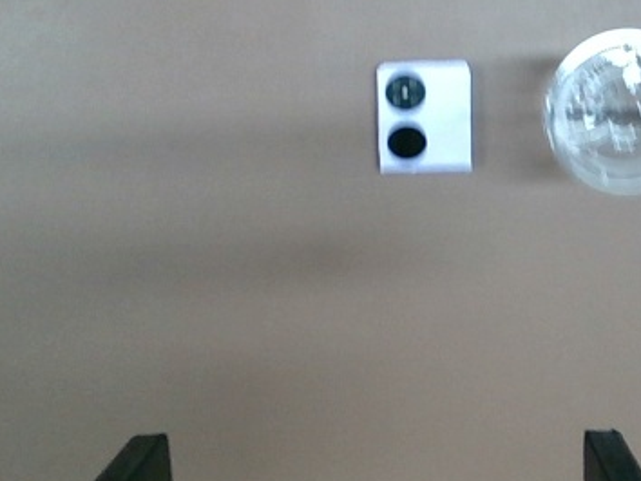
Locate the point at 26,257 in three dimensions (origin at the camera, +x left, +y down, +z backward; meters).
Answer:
(0.249, 0.013, -0.644)

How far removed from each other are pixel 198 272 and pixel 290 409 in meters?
0.147

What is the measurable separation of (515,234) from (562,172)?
0.064 meters

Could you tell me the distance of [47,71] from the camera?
1.960ft

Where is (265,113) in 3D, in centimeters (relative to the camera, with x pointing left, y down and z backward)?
(4.4, -10.4, -57.6)

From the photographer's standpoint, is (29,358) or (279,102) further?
(29,358)

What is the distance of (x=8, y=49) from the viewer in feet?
1.963

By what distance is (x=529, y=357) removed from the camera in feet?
1.945

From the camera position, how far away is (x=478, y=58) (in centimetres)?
53.5

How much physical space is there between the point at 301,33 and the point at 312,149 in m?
0.093

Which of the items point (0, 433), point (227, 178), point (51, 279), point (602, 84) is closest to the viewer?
point (602, 84)

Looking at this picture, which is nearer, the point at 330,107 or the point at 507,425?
the point at 330,107

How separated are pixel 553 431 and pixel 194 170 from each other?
1.253 ft

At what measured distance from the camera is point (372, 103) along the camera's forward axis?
559 millimetres

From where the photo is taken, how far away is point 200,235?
613 mm

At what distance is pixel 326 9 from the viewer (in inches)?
21.50

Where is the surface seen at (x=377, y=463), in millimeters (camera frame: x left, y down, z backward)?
(-53, 200, -642)

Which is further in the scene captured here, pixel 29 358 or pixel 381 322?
pixel 29 358

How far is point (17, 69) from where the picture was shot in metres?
0.601

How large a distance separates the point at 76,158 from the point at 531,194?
1.241 ft

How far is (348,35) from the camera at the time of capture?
0.548m

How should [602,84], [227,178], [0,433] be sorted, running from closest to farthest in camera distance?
[602,84] → [227,178] → [0,433]

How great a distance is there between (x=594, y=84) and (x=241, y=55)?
288mm
